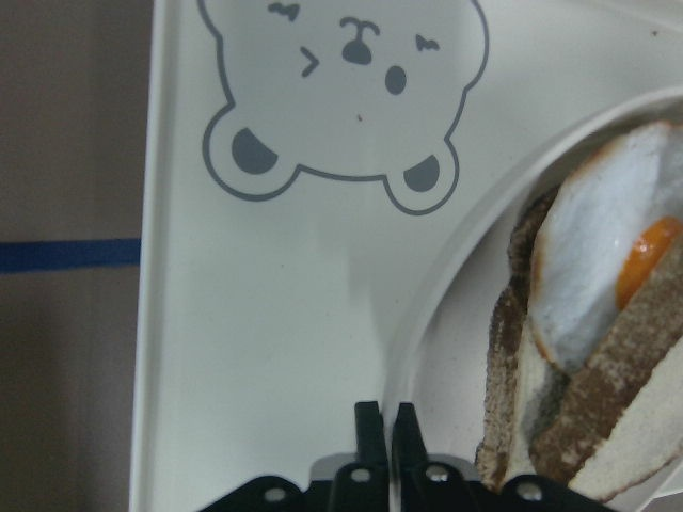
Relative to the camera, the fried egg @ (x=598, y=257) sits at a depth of 15.9cm.
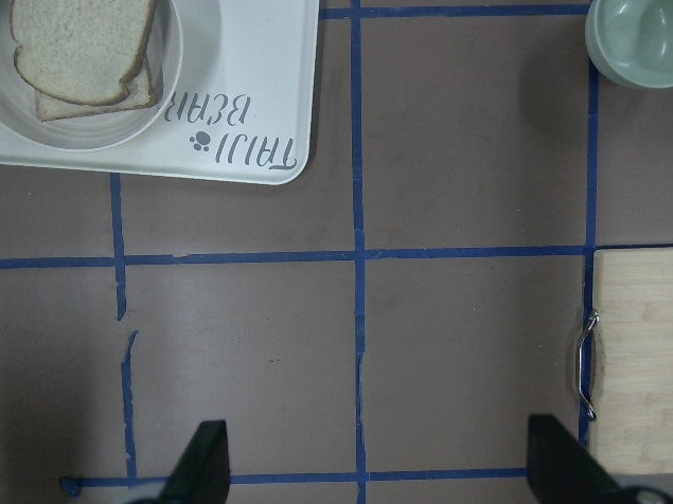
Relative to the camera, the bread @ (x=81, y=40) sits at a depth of 43.9cm.
